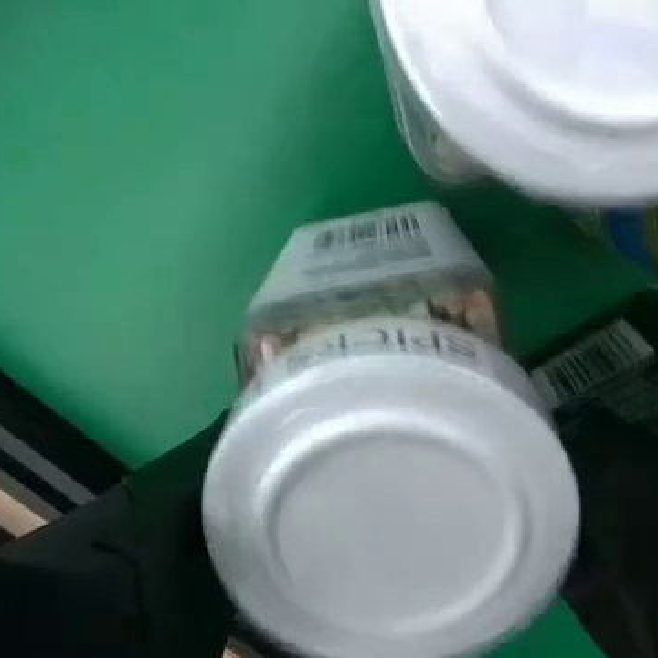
1. Please estimate the fingertips' distance from the white-cap jar at x=392, y=485.
38 mm
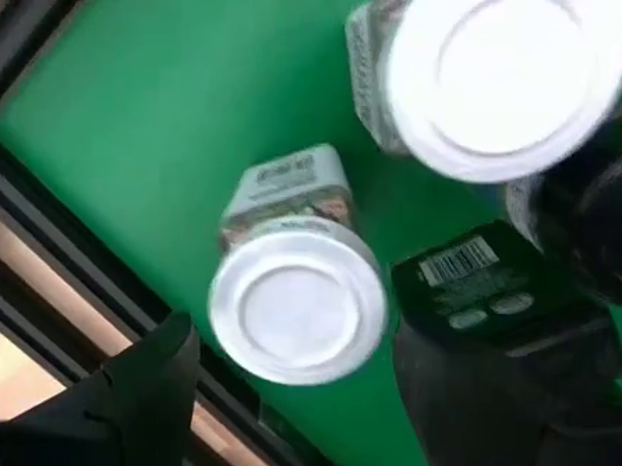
2. Please estimate the fingertips' distance from the white-topped round jar at x=294, y=300.
20 mm
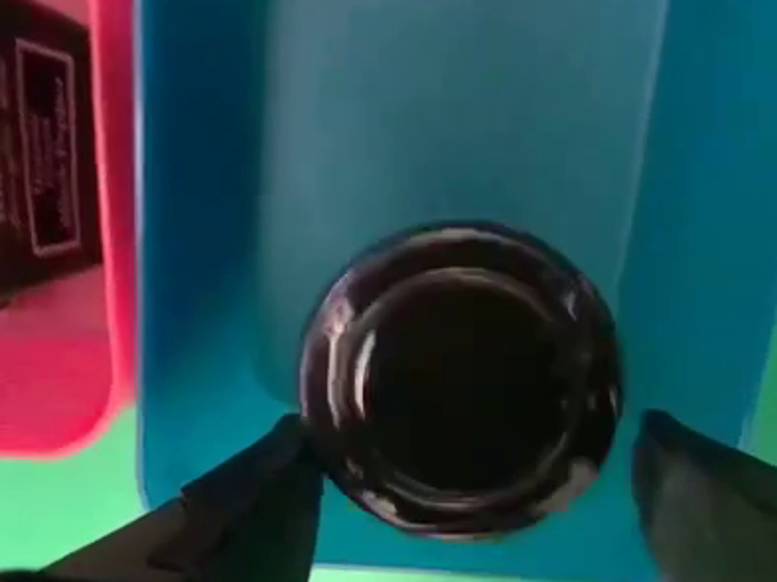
3. Please estimate the fingertips' distance from the dark round jar.
26 mm
